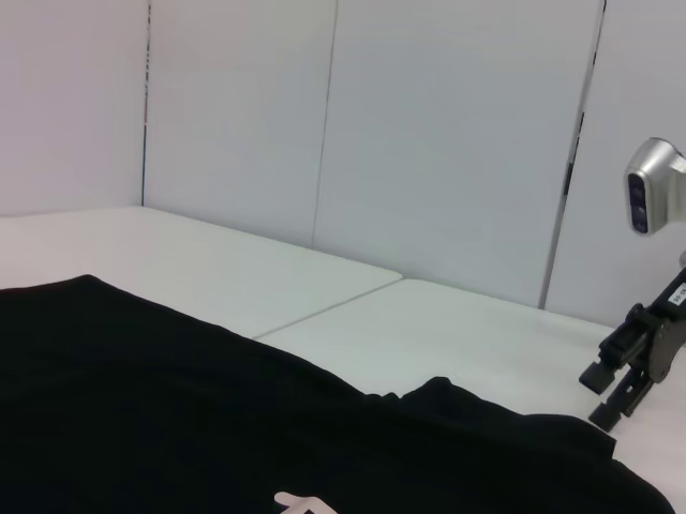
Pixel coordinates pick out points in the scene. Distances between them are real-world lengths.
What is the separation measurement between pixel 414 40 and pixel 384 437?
0.63 meters

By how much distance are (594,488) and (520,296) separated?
50.0 centimetres

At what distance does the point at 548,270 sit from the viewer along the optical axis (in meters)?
0.89

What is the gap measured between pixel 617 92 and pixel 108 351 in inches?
25.88

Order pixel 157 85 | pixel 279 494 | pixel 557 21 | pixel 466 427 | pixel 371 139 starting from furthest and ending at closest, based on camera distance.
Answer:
pixel 157 85 > pixel 371 139 > pixel 557 21 > pixel 466 427 > pixel 279 494

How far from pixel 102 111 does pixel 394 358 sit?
732 millimetres

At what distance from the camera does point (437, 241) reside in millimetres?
966

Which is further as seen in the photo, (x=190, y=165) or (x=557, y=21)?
(x=190, y=165)

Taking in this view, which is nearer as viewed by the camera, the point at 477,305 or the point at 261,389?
the point at 261,389

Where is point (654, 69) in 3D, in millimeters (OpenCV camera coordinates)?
(378, -229, 783)

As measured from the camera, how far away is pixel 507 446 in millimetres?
468

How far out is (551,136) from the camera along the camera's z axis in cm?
85.7

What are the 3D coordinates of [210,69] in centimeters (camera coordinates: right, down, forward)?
(-21.1, -32.6, 110.9)

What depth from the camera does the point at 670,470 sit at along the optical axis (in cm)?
50.5

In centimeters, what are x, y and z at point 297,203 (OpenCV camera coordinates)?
(-6.3, -9.5, 107.6)

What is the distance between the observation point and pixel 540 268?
0.90m

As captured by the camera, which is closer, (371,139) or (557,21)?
(557,21)

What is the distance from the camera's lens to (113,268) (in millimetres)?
837

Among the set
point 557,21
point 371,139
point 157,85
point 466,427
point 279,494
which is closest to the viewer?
point 279,494

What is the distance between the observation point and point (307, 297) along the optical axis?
0.82m

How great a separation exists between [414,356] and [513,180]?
34.0cm

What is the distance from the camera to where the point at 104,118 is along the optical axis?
1.12 meters

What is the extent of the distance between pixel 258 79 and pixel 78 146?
1.052 ft
